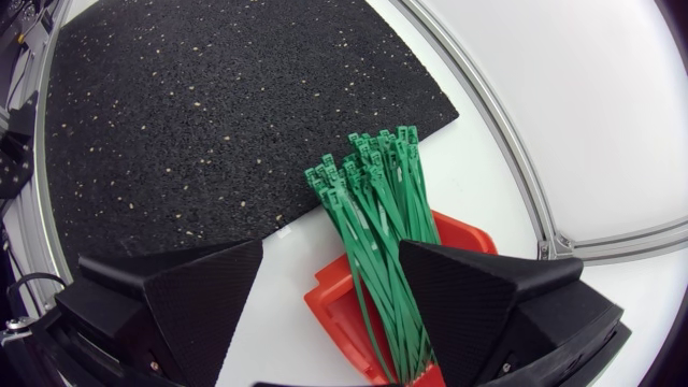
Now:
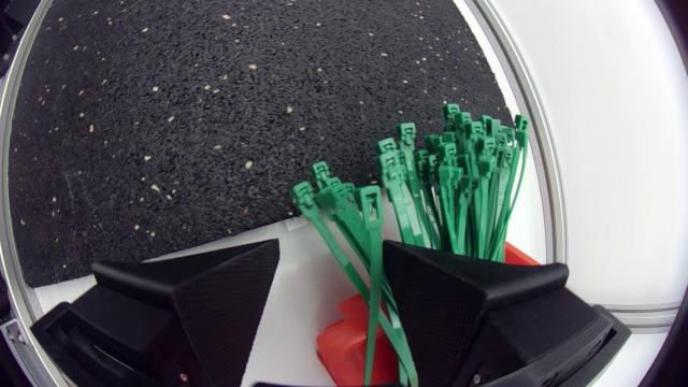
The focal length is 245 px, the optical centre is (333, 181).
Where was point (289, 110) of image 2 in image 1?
[259, 161]
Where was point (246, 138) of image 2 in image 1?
[237, 187]
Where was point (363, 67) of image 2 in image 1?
[302, 111]
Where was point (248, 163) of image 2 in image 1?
[243, 203]
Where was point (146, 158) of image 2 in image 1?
[178, 216]
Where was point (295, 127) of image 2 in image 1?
[265, 172]
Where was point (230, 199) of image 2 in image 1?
[237, 227]
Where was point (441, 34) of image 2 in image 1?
[366, 53]
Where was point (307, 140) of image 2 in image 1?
[275, 178]
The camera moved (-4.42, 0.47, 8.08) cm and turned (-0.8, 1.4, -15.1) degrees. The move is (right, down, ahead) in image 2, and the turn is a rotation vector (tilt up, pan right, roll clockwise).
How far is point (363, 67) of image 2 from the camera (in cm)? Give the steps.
Match in image 1: (302, 111)
Lens distortion: too large to triangulate
Estimated depth ≈ 18.8 cm
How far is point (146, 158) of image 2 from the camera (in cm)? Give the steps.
Match in image 1: (178, 216)
Lens distortion: too large to triangulate
Estimated depth ≈ 12.4 cm
